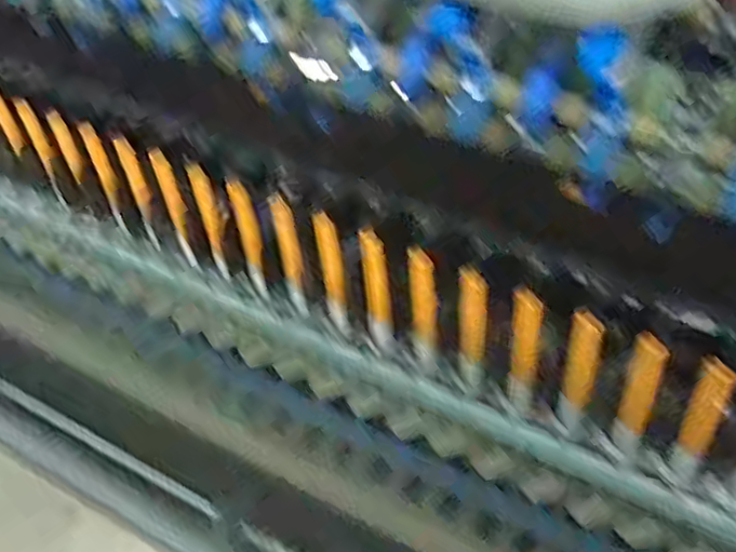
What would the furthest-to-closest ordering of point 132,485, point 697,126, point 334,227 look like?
point 132,485 → point 334,227 → point 697,126

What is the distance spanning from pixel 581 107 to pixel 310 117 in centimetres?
34.5

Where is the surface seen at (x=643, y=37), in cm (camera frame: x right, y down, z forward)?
(23.8, -20.7, 58.0)

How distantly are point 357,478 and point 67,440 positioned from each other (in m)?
0.88

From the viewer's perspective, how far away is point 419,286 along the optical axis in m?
0.82

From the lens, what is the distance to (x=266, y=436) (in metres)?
1.22

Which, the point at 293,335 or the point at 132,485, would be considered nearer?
the point at 293,335

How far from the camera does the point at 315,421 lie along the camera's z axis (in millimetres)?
1083

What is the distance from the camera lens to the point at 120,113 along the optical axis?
101.0cm

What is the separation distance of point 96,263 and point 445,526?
70.5 cm

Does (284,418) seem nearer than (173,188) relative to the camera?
No

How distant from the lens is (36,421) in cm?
173.4

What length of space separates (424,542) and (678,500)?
520 mm

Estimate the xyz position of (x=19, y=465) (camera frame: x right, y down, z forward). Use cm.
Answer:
(-78.9, 43.9, 172.7)

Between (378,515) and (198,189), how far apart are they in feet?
1.93

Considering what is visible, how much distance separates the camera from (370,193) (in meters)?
0.86

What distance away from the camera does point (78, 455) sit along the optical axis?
1.68m

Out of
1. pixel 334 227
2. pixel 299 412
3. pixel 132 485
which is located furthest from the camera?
pixel 132 485

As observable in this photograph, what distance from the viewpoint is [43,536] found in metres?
1.61

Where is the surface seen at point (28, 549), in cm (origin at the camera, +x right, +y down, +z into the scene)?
(-71.4, 58.7, 159.2)

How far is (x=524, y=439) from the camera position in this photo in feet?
2.67

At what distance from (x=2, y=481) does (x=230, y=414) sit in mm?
777

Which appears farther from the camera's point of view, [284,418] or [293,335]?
[284,418]
